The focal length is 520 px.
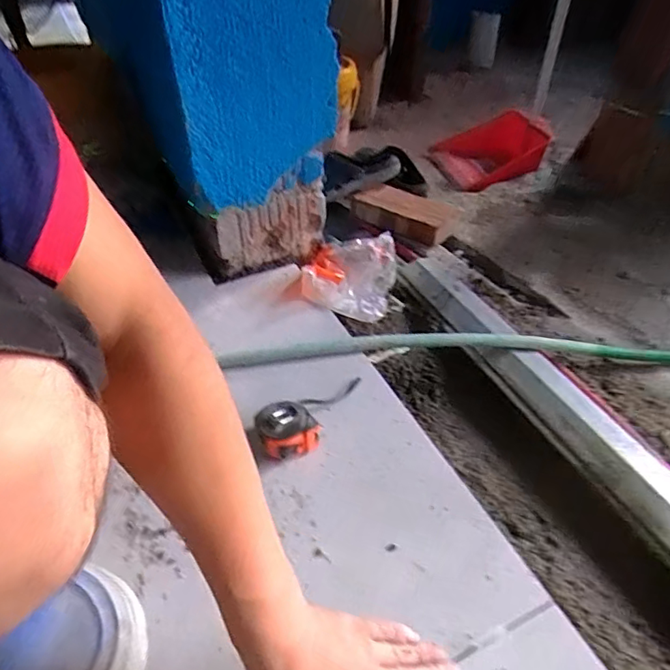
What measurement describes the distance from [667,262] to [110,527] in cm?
109.7

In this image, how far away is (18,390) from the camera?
14.6 centimetres

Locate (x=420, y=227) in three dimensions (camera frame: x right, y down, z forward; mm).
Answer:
(174, -219, 1060)

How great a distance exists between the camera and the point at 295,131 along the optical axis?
753 mm

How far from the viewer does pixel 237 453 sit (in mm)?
323

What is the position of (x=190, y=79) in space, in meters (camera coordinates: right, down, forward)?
(-0.177, -0.314, 0.641)

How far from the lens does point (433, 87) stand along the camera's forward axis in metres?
2.189

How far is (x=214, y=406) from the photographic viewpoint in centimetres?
30.7

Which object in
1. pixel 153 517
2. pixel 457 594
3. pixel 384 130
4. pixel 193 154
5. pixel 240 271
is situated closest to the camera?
pixel 457 594

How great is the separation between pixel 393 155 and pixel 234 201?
55.4cm

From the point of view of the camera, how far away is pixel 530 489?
65.2cm

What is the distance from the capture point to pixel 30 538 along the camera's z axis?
151 millimetres

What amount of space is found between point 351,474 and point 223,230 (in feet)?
1.413

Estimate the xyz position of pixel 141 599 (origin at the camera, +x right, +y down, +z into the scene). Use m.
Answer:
(-0.178, 0.243, 0.480)

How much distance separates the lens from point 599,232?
3.628 ft

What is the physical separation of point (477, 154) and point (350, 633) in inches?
56.60

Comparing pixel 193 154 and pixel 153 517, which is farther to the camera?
pixel 193 154

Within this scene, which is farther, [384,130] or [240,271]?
[384,130]

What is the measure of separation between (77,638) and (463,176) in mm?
1266

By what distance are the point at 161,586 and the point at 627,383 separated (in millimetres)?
689

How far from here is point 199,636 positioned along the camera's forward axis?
455 mm

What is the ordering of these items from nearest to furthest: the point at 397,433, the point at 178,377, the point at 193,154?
the point at 178,377 → the point at 397,433 → the point at 193,154

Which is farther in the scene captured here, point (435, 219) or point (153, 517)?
point (435, 219)
